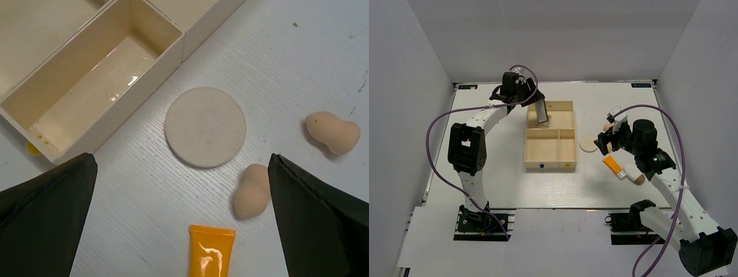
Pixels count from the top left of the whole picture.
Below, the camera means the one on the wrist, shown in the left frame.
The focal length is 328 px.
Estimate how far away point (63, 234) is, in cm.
11.4
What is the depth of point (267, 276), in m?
0.327
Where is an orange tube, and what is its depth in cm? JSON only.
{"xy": [209, 271], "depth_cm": 31.4}
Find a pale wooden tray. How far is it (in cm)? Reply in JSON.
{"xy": [229, 0], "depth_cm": 35.3}
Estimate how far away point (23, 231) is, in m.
0.087
